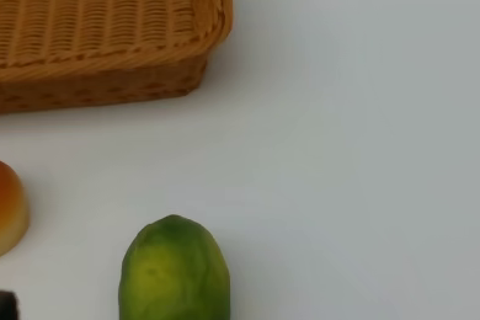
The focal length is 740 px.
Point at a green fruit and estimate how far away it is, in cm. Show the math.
Position in the image: (175, 293)
Endpoints: (118, 293), (229, 293)
Size in the image = 229 − 118 = 111 px
Physical size ≈ 5.7 cm
Depth = focal length × physical size ÷ size in the image = 740 × 5.7 ÷ 111 = 38.0 cm
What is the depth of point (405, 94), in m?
0.531
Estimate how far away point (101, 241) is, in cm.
46.5
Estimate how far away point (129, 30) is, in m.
0.601
